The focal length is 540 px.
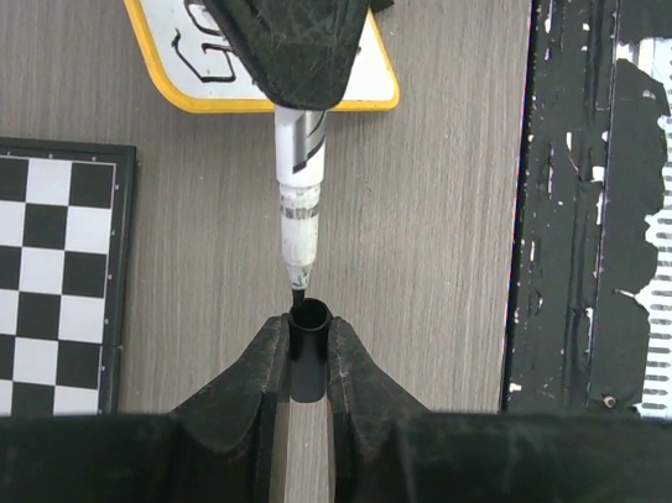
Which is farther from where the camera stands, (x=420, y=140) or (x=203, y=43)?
(x=420, y=140)

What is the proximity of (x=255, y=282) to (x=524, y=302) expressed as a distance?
0.21 metres

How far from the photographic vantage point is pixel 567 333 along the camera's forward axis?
42.2 cm

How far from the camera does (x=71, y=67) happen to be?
17.16 inches

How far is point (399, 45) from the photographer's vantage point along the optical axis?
429mm

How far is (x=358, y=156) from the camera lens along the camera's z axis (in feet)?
1.41

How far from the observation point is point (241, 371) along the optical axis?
0.10 meters

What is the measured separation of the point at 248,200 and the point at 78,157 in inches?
5.40

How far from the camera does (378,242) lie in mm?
428

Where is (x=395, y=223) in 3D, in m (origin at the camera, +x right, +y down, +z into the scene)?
(0.047, -0.022, 0.427)

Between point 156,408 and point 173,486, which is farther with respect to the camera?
point 156,408

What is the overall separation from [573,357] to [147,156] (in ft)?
1.23

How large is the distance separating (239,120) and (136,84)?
0.09 m

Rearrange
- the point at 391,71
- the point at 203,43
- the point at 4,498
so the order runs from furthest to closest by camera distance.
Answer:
the point at 391,71
the point at 203,43
the point at 4,498

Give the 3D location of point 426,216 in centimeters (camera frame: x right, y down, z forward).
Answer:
(7.1, -2.7, 42.7)

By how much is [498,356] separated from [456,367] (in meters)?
0.03

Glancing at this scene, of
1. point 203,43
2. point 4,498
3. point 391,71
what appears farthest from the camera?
point 391,71

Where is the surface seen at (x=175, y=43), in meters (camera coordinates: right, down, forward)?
(-0.078, -0.101, 0.259)

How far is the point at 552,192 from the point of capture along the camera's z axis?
0.42 m

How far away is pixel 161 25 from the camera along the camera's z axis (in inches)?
10.11

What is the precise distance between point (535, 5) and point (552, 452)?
46.8 cm

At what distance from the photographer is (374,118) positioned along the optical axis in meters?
0.43

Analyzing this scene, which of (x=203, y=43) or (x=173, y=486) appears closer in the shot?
(x=173, y=486)
